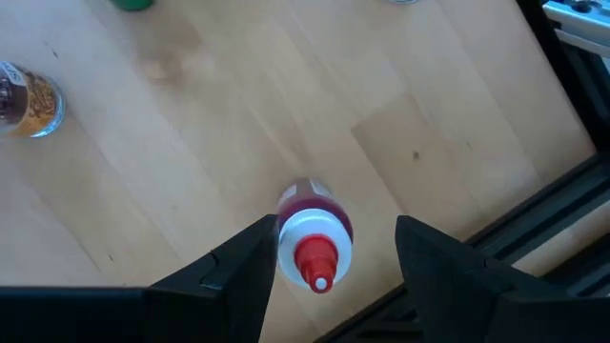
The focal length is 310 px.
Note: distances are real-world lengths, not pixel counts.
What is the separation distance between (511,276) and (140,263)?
21.0 centimetres

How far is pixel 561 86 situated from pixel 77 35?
0.321m

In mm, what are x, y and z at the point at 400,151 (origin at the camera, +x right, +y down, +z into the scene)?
(62, -15, 207)

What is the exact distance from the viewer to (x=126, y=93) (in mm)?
194

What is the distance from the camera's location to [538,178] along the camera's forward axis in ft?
0.704

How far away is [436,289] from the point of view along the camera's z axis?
0.078m

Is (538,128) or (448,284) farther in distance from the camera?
(538,128)

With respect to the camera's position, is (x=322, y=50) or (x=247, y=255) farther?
(x=322, y=50)

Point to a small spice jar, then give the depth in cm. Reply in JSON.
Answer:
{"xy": [24, 98], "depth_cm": 16.1}

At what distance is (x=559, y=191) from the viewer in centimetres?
20.6

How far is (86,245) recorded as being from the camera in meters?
0.199

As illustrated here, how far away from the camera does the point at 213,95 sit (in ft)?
0.646

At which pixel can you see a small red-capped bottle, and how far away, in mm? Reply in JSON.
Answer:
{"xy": [314, 239], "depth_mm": 105}

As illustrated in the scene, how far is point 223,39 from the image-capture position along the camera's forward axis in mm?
195

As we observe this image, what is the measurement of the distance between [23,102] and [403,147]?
22.0 centimetres

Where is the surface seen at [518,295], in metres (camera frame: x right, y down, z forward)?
(0.039, 0.022, 0.056)

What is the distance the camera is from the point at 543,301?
1.86 inches

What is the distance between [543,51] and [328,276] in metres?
0.226

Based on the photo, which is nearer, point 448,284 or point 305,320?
point 448,284
